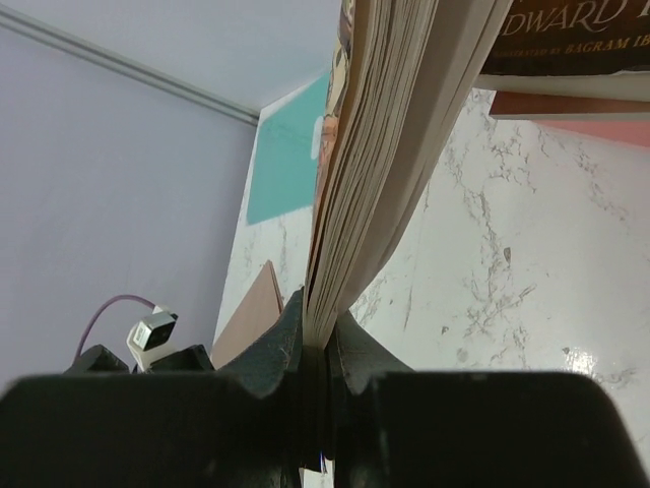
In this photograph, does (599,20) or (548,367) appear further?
(548,367)

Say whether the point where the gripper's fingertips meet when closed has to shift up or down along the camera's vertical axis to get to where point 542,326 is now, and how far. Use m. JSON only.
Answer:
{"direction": "down", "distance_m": 0.048}

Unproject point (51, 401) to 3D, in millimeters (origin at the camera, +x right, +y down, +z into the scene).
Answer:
(-23, 13, 33)

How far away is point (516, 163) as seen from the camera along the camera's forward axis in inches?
14.91

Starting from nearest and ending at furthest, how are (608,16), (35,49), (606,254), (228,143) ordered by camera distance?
(608,16)
(606,254)
(35,49)
(228,143)

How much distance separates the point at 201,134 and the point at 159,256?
0.30m

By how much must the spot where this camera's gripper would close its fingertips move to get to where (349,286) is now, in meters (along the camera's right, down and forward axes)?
(0.009, -0.010, -0.046)

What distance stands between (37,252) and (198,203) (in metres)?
0.34

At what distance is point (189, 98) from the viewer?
0.92 metres

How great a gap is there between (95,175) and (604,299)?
2.925 feet

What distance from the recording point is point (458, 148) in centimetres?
44.1

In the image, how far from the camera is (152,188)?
894mm

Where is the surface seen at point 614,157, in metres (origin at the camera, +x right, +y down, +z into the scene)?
(0.230, -0.069, 0.310)

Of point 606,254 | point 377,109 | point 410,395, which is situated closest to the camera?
point 410,395

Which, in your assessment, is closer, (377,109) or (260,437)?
(260,437)

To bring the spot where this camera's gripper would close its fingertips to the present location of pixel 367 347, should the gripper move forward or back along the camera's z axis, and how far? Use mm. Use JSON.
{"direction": "back", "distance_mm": 56}

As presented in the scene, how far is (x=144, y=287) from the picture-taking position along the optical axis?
2.924ft

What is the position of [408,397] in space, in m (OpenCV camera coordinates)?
(0.007, 0.013, 0.033)

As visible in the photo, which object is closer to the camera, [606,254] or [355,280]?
[355,280]

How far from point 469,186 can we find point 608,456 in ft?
1.38

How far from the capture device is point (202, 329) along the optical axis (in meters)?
0.97

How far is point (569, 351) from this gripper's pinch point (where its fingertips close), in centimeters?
26.1

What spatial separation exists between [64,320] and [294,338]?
2.919 ft

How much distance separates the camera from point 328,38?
0.63 meters

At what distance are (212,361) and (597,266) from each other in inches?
31.30

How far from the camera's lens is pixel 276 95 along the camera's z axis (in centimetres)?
87.6

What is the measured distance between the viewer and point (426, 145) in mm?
95
